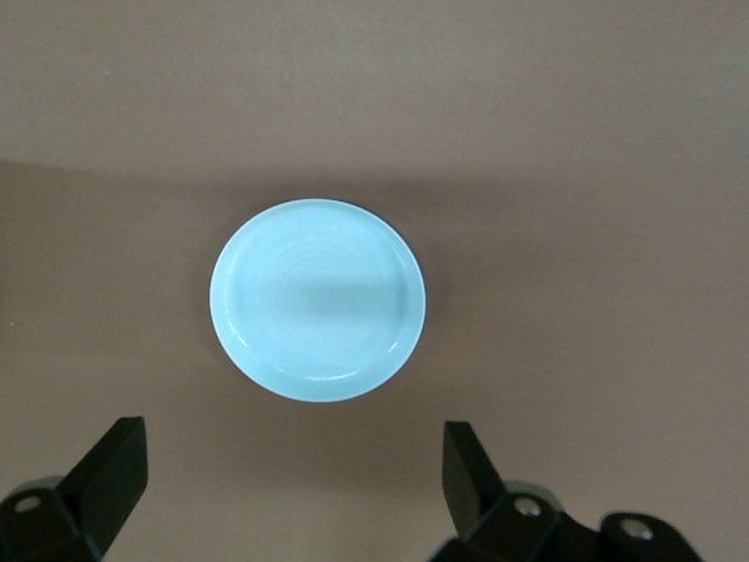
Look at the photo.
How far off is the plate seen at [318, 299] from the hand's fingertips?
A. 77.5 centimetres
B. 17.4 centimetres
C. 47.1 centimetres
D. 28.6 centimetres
D
